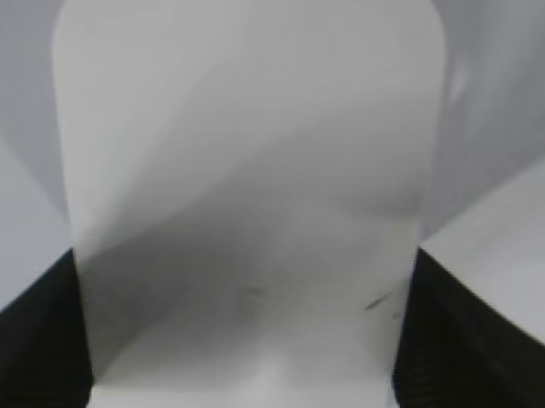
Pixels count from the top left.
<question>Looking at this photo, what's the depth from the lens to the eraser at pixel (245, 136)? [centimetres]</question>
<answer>I'd estimate 8.9 centimetres.</answer>
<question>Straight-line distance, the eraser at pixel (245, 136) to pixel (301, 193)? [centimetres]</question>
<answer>Looks like 1.4 centimetres.</answer>
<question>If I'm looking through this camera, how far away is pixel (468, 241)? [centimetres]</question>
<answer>Roughly 13.1 centimetres.</answer>
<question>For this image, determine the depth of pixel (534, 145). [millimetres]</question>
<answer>It's 117 millimetres away.</answer>
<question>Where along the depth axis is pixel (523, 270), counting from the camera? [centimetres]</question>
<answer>Close to 13.5 centimetres.</answer>
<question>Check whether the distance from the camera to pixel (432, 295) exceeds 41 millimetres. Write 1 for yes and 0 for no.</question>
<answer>1</answer>
